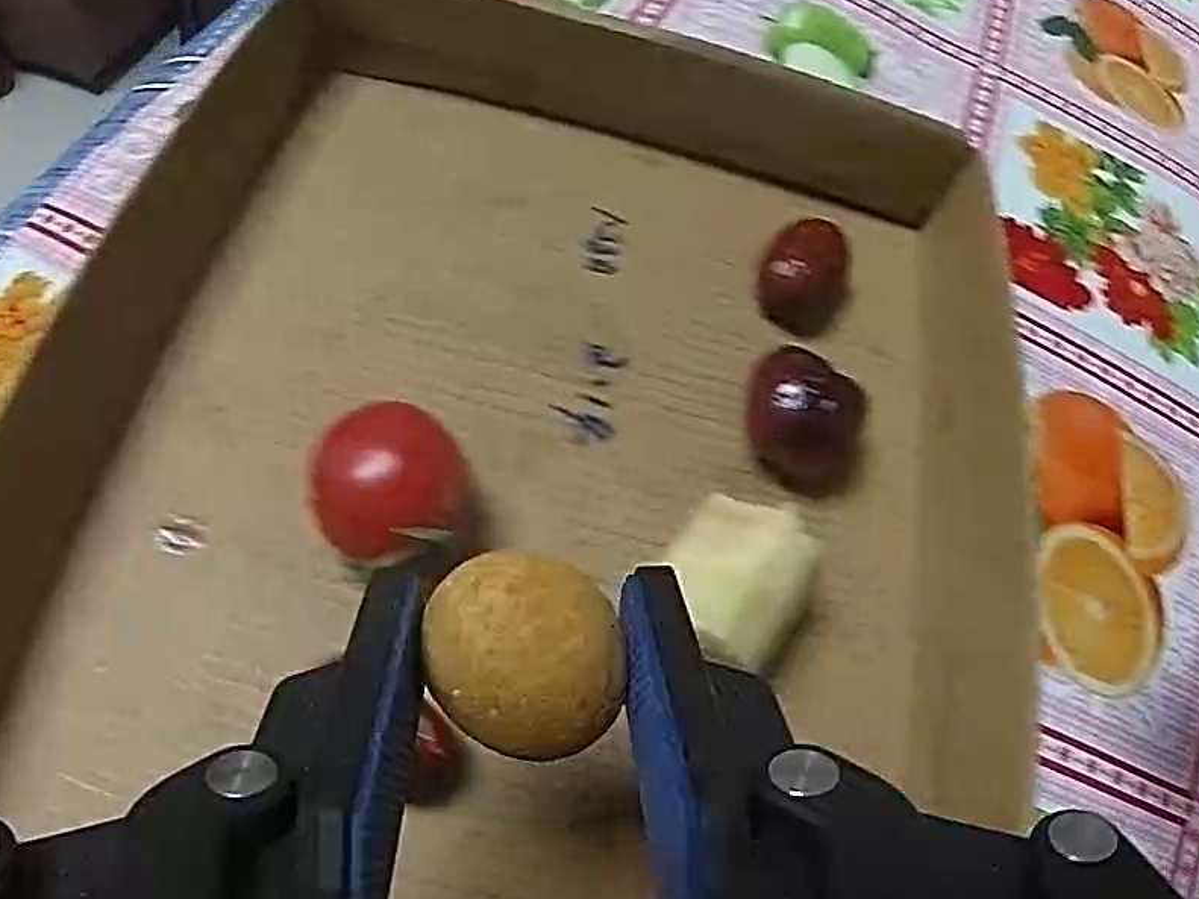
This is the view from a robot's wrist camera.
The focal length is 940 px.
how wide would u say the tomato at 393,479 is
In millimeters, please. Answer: about 31 millimeters
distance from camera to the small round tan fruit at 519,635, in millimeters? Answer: about 109 millimeters
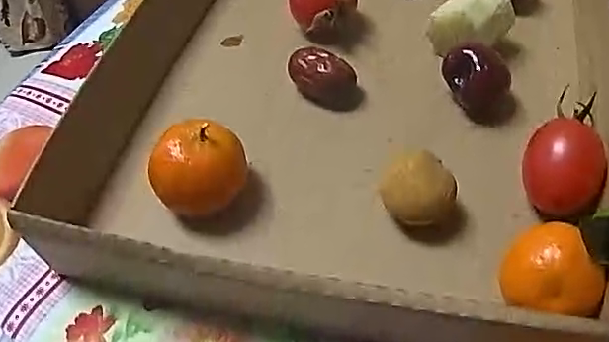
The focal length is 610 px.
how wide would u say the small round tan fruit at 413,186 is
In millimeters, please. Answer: about 28 millimeters
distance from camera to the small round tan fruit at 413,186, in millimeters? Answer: about 206 millimeters
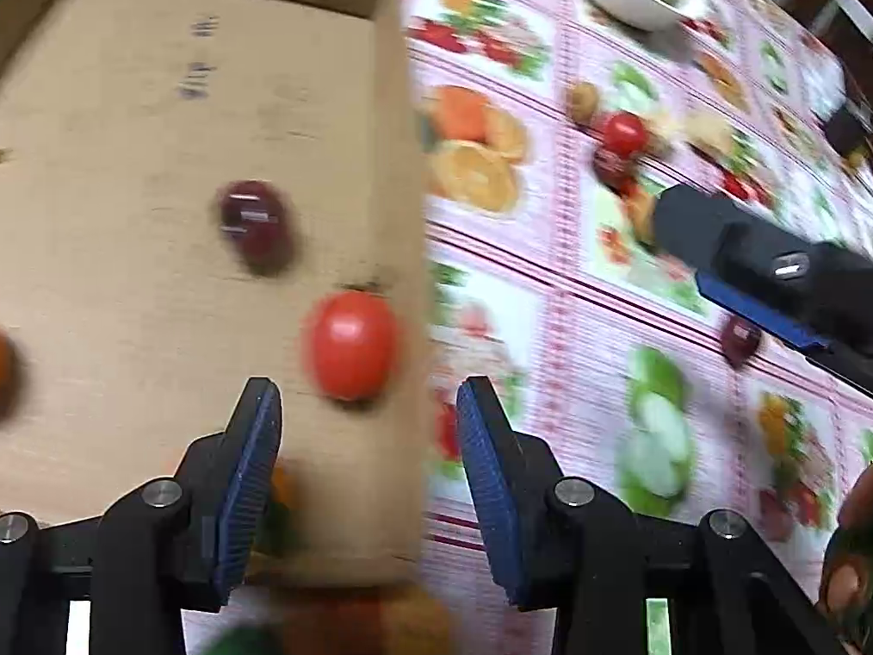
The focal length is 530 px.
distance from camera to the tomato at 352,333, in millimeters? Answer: about 162 millimeters
